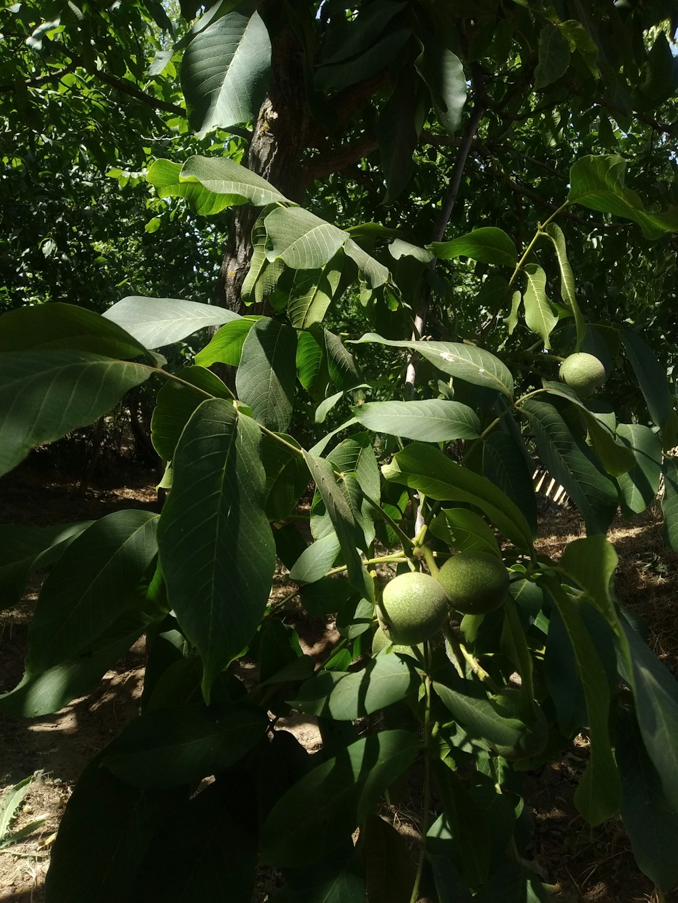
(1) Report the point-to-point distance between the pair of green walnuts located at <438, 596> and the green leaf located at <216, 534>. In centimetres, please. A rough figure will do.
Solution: approximately 16 cm
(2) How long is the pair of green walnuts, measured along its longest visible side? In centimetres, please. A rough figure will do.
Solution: approximately 9 cm
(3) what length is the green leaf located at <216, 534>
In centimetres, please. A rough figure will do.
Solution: approximately 15 cm
